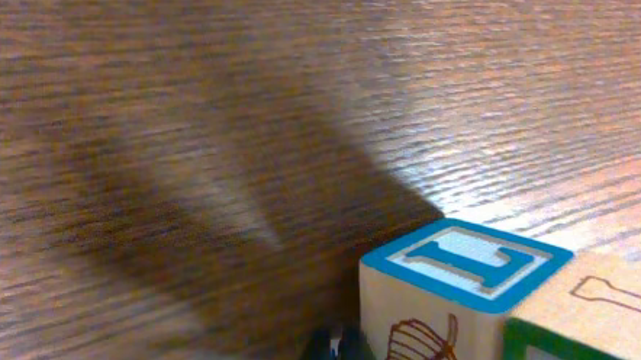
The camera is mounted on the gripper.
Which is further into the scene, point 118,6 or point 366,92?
point 366,92
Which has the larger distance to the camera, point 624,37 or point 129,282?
point 624,37
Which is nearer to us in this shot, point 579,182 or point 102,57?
point 102,57
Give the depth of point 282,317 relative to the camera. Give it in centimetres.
9.4
